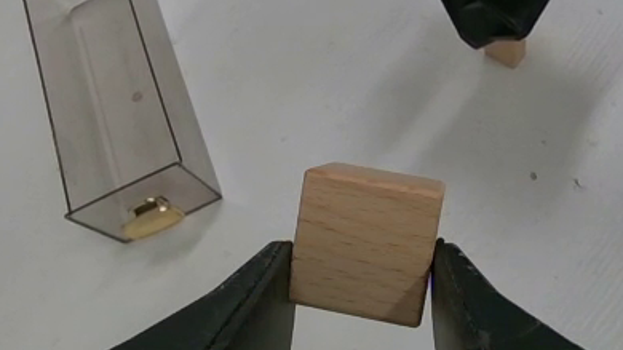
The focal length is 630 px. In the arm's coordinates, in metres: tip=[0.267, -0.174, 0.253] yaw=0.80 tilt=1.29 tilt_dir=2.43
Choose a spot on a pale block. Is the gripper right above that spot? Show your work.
Pale block: at (368, 216)
Spot straight below the gripper: (360, 255)
Gap right in the image: about 0.007 m
Gap up in the image: about 0.003 m
Image right, in the arm's axes = (cos(yaw), sin(yaw)) = (cos(0.80), sin(0.80)) = (0.697, 0.717)
Image up, in the arm's axes = (-sin(yaw), cos(yaw)) = (-0.717, 0.697)
Move = gap right * image right + gap up * image up = 0.007 * (0.697, 0.717) + 0.003 * (-0.717, 0.697) = (0.003, 0.007) m
New position = tip + move = (0.267, -0.174) + (0.003, 0.007) = (0.270, -0.167) m
Distance to move = sqrt(0.003^2 + 0.007^2) = 0.008 m
Lined up (within 0.02 m)? 0.008 < 0.02, so yes
